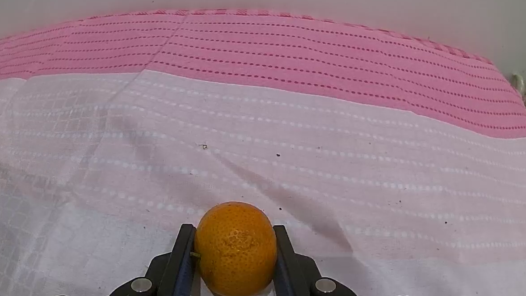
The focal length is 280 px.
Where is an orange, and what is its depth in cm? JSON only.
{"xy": [235, 239], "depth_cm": 9.2}
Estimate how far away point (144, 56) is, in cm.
23.5
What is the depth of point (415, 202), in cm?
13.8
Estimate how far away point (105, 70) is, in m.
0.23
